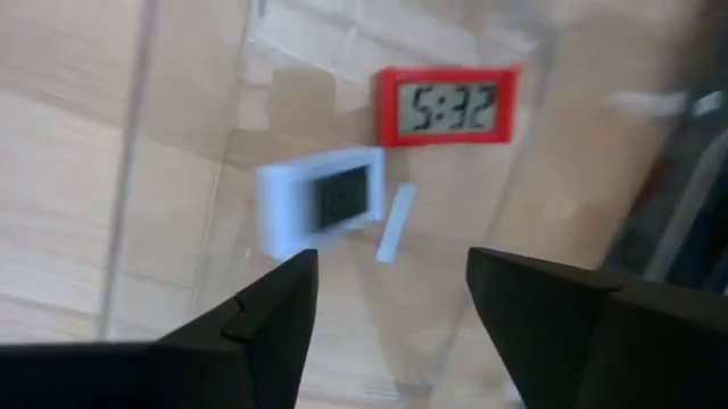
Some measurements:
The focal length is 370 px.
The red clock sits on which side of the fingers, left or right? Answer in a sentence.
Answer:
To grasp the red clock, the jaws have to slide right.
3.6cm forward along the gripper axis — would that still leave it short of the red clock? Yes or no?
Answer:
Yes
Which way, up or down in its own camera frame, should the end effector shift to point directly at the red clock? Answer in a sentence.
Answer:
In the camera picture, the jaws need to travel toward the red clock by going up.
